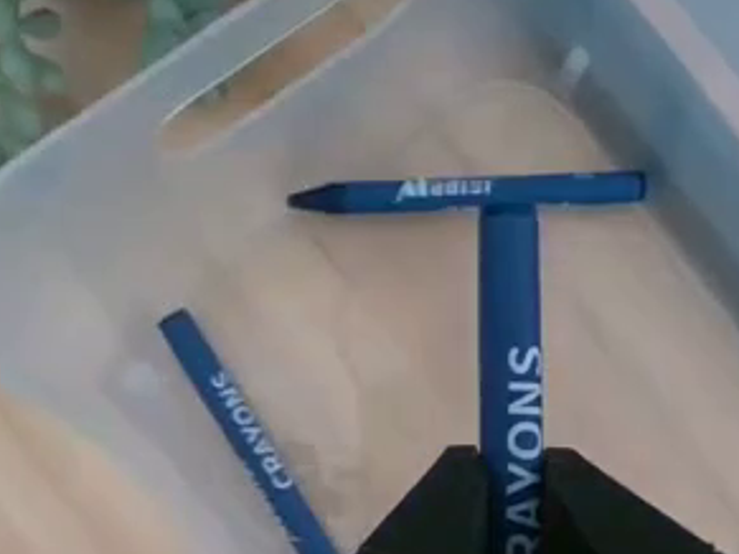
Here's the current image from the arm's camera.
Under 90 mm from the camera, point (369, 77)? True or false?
False
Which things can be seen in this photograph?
Crayons, a translucent bin, gripper jaws, green leaves
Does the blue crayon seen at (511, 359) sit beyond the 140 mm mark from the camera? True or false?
False
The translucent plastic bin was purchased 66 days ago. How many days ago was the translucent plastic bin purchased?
The translucent plastic bin was purchased 66 days ago.
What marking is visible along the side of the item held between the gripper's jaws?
White capital lettering
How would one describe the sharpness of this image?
Somewhat soft and blurry
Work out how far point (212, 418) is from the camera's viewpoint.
205 mm
